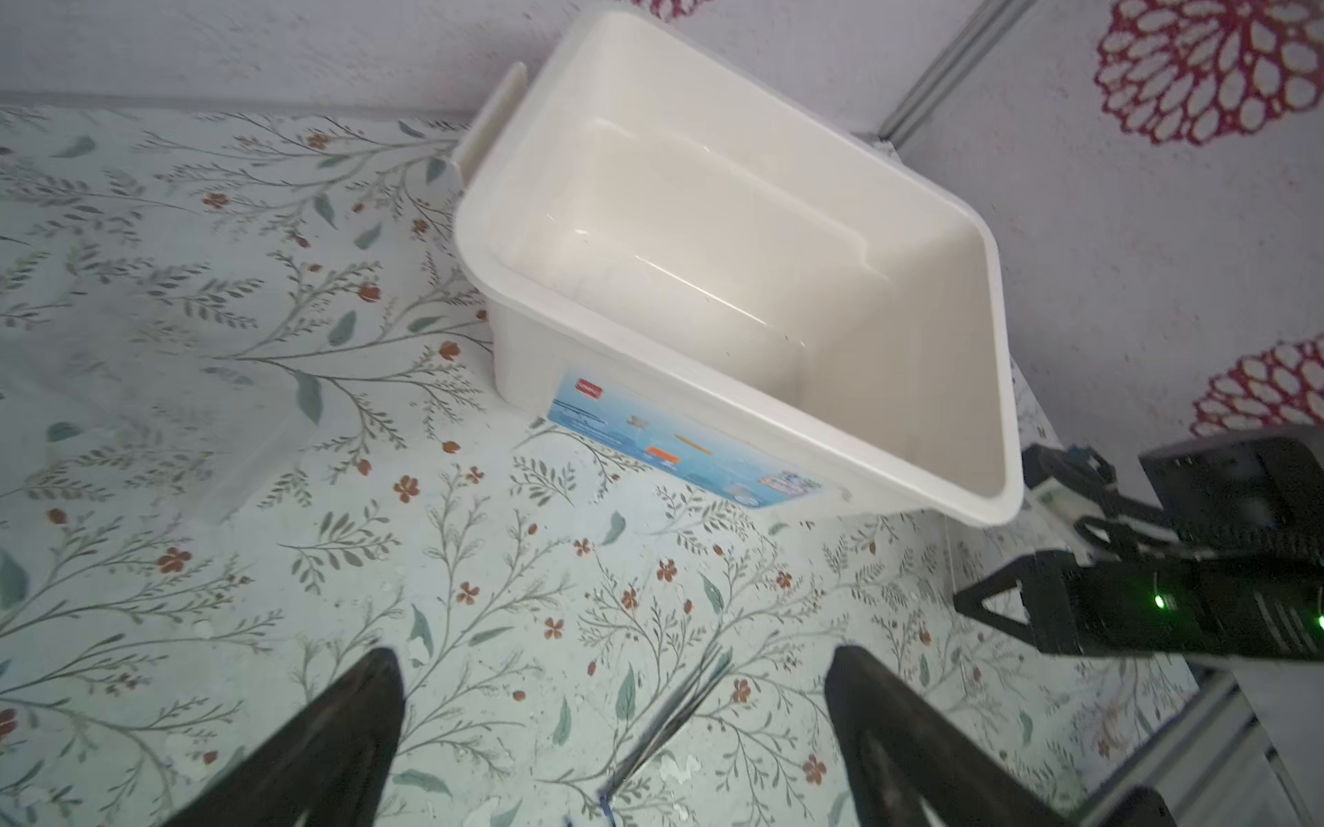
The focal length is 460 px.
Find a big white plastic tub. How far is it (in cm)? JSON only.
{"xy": [742, 291], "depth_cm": 46.2}
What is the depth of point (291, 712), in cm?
26.4
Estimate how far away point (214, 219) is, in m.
0.348
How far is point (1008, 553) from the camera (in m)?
0.469
